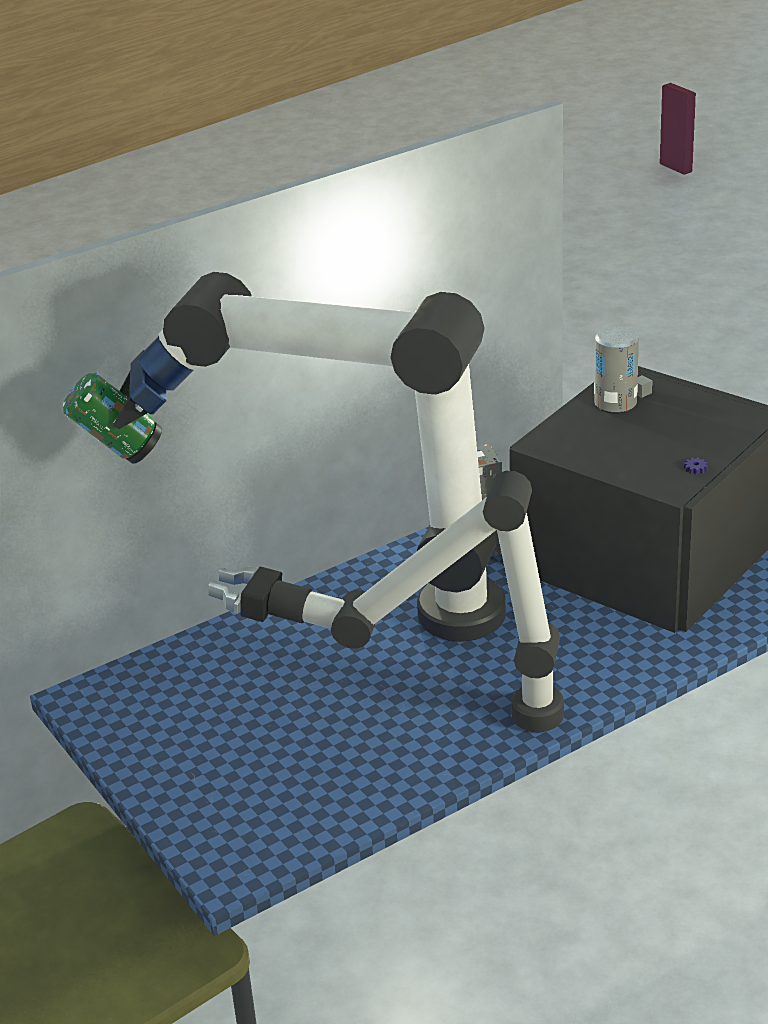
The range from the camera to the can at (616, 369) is 8.9 ft.
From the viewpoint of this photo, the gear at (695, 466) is 8.5 ft away.
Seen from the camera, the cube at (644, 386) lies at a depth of 9.1 ft.
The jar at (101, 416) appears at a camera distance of 8.7 ft.
